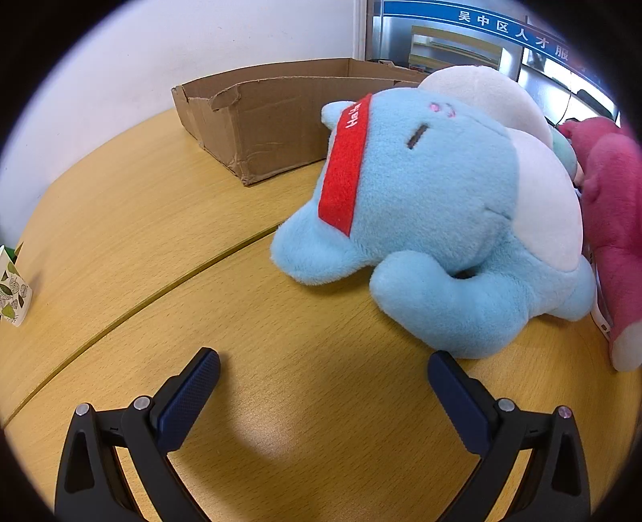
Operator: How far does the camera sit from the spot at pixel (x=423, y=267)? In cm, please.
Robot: approx. 9.2 centimetres
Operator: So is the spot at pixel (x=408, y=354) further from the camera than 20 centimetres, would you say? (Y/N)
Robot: N
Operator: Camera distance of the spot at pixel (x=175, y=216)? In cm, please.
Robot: approx. 19.7 centimetres
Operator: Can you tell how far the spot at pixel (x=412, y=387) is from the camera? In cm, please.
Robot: approx. 11.1 centimetres
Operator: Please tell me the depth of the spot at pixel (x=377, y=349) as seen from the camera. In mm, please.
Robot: approx. 125 millimetres
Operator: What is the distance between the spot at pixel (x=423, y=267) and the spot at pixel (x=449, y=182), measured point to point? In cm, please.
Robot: approx. 3.7 centimetres
